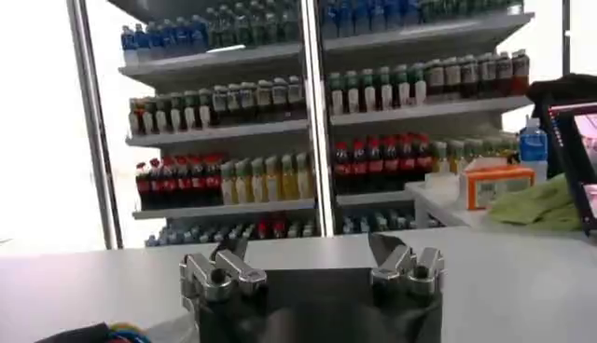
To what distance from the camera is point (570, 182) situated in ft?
1.759

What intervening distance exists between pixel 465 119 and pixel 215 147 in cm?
136.4

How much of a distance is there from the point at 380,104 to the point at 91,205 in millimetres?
2120

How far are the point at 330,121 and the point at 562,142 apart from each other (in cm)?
87.8

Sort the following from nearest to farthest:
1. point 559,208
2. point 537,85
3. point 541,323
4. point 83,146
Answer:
1. point 541,323
2. point 559,208
3. point 537,85
4. point 83,146

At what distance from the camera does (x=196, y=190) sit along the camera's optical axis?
1468 millimetres

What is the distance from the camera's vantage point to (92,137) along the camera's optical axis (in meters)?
2.104

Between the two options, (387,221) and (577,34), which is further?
(577,34)

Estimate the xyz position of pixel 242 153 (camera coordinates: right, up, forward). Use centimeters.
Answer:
(-33.3, 13.6, 174.7)

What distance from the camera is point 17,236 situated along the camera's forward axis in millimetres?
2322

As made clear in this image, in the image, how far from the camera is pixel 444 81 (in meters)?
1.330

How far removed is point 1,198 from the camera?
2.299 m

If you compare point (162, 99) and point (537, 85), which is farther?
point (162, 99)

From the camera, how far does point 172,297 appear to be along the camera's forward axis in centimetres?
44.3

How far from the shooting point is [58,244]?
7.517ft

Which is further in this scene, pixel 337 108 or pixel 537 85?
pixel 337 108

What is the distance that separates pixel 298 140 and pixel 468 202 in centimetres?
109.2

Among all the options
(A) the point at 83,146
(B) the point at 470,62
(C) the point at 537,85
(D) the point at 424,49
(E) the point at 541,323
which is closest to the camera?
(E) the point at 541,323

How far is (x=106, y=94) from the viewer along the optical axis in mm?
2108

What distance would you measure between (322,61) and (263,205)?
2.168 ft

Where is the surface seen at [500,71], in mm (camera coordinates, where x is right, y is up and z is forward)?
(842, 450, 1298)

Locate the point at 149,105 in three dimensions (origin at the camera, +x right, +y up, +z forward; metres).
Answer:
(-0.737, 0.347, 1.486)

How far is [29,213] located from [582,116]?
3.108 metres
